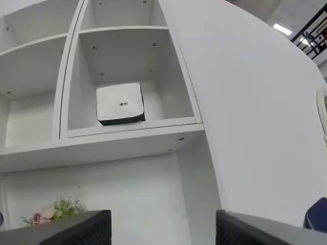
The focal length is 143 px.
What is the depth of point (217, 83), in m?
0.597
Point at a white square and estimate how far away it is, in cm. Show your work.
Position in the image: (121, 103)
Endpoints: (96, 106), (143, 101)
Apparent size = √((143 - 96)² + (106 - 101)²) = 47 px
Physical size ≈ 8.7 cm
Distance = focal length · physical size / apparent size = 143 · 8.7 / 47 = 26.5 cm
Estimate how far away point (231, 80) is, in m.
0.627
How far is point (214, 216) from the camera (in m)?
0.277
